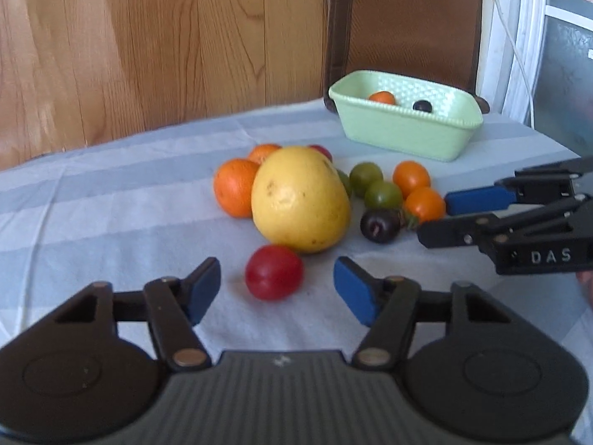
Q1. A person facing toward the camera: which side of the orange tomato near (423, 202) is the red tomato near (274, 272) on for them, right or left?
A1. Right.

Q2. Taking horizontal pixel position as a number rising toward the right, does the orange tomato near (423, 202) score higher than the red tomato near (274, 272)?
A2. Yes.

